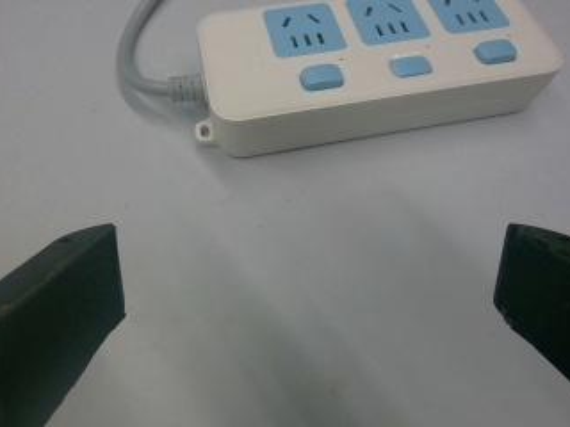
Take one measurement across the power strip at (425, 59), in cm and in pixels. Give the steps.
Real span ≈ 16.7 cm
Edges: (204, 87), (553, 44)
Apparent span = √((553 − 204)² + (87 − 44)²) = 352 px
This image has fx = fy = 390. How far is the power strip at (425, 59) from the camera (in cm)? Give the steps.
Distance = focal length × real span / apparent span = 390 × 16.7 / 352 = 18.5 cm
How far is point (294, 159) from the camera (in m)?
0.186
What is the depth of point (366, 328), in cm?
15.1
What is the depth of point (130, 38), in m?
0.217
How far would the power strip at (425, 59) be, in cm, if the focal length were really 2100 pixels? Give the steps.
Distance = focal length × real span / apparent span = 2100 × 16.7 / 352 = 99.6 cm
